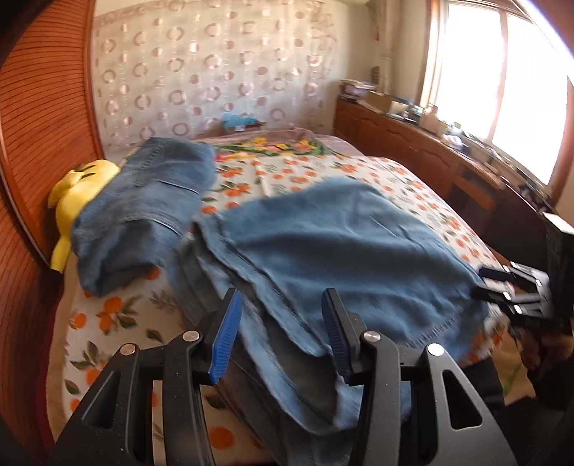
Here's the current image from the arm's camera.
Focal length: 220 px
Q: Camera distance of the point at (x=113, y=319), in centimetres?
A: 16.9 centimetres
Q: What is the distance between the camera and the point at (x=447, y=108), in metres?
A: 1.207 metres
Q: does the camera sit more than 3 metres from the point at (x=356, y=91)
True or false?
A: False
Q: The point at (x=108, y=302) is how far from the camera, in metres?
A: 0.181 metres
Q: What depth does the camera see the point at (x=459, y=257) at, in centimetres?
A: 20.9 centimetres
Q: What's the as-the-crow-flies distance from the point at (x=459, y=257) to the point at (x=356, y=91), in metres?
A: 2.118 metres
